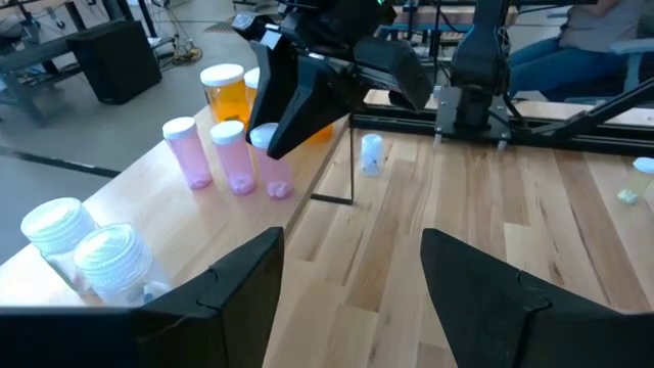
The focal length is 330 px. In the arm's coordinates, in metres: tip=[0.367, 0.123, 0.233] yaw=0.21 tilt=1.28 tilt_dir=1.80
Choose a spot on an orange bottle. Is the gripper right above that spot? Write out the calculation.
Orange bottle: at (227, 97)
Going straight down, the gripper lands: below the image
Gap right in the image ≈ -0.123 m
Gap up in the image ≈ 0.259 m
Image right, in the arm's axes = (cos(yaw), sin(yaw)) = (cos(0.21), sin(0.21)) = (0.978, 0.208)
Image up, in the arm's axes = (-sin(yaw), cos(yaw)) = (-0.208, 0.978)
Move = gap right × image right + gap up × image up = -0.123 × (0.978, 0.208) + 0.259 × (-0.208, 0.978) = (-0.174, 0.228) m
Goal = tip + move = (0.367, 0.123) + (-0.174, 0.228) = (0.193, 0.351) m
Distance to move = √((-0.174)² + 0.228²) = 0.287 m
Lined up (within 0.02 m)? 0.287 ≥ 0.02, so no
